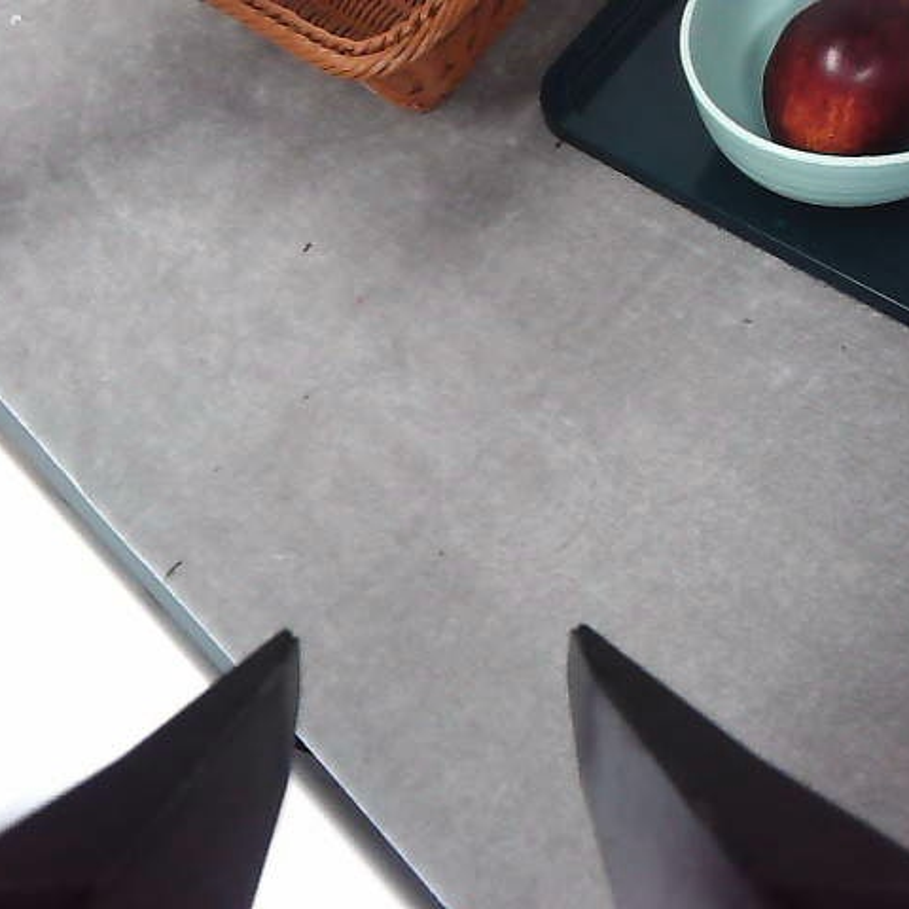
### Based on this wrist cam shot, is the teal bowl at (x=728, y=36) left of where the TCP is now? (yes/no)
No

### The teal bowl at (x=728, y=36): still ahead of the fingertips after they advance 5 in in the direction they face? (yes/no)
Yes

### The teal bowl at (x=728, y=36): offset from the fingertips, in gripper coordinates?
Right: 4.4 in, then up: 4.0 in, then forward: 9.9 in

